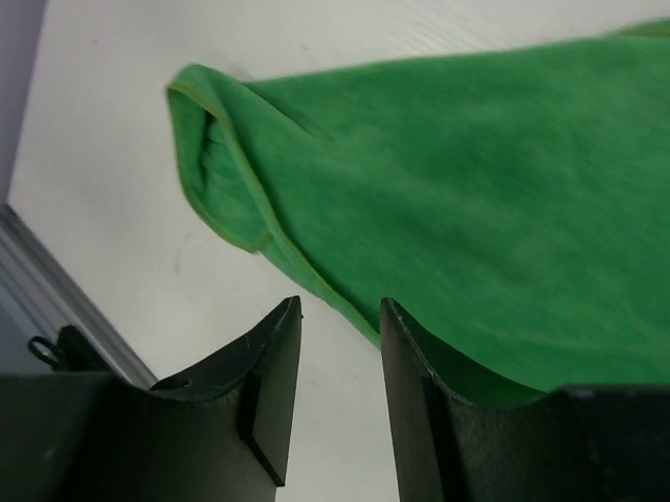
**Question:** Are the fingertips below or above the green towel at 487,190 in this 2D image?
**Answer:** below

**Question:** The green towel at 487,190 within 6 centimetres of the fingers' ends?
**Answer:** no

